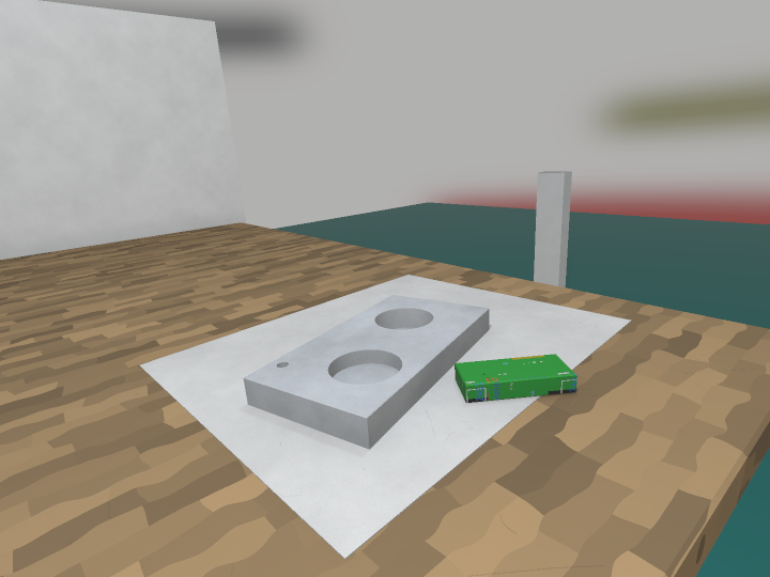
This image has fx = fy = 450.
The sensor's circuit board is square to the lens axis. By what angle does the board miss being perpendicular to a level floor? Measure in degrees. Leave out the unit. 17
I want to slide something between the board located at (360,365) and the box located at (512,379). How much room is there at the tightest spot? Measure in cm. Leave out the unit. 1
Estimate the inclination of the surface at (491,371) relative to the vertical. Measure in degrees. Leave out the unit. 90
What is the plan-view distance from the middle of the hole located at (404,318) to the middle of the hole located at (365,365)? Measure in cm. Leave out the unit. 8
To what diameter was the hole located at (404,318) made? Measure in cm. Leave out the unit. 4
